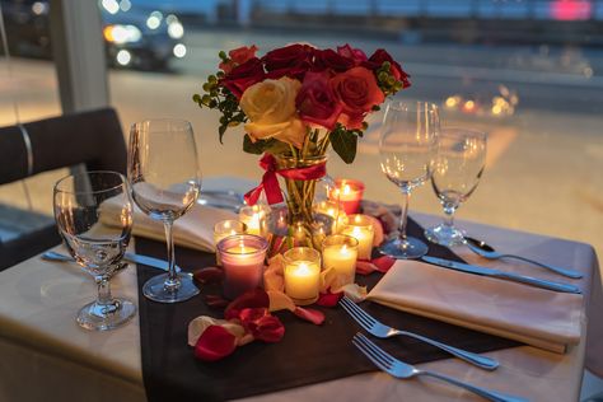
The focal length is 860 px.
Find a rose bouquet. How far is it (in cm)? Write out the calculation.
Position in the image: (300, 111)
Endpoints: (221, 139), (400, 65)
Size in pixels = √((400 - 221)² + (139 - 65)²) = 194 px
True size ≈ 21.5 cm
Distance = focal length × true size / size in pixels = 860 × 21.5 / 194 = 95.3 cm
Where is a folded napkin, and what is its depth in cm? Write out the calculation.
Position in the image: (482, 304)
Endpoints: (381, 281), (579, 325)
Size in pixels = √((579 - 381)² + (325 - 281)²) = 203 px
True size ≈ 22.8 cm
Distance = focal length × true size / size in pixels = 860 × 22.8 / 203 = 96.6 cm
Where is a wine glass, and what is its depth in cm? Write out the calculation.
Position in the image: (164, 191)
Endpoints: (160, 120), (172, 302)
Size in pixels = √((172 - 160)² + (302 - 120)²) = 182 px
True size ≈ 21.1 cm
Distance = focal length × true size / size in pixels = 860 × 21.1 / 182 = 99.7 cm
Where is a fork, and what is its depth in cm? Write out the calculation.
Position in the image: (392, 331)
Endpoints: (340, 304), (496, 367)
Size in pixels = √((496 - 340)² + (367 - 304)²) = 168 px
True size ≈ 18.4 cm
Distance = focal length × true size / size in pixels = 860 × 18.4 / 168 = 94.2 cm
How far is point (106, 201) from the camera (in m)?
0.955
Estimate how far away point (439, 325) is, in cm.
95.5
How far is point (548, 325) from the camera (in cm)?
92.4
